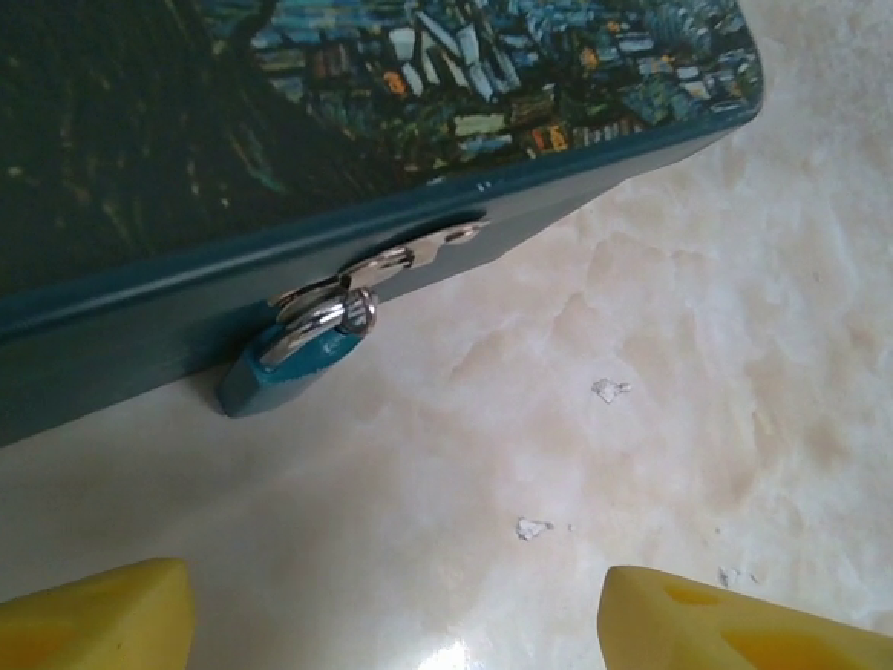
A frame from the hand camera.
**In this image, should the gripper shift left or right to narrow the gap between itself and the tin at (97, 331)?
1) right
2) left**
2

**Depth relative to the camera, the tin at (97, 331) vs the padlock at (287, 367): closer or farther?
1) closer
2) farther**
1

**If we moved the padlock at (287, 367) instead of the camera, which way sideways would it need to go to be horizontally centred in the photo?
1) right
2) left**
1

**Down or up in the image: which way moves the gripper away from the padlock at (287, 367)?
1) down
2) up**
1

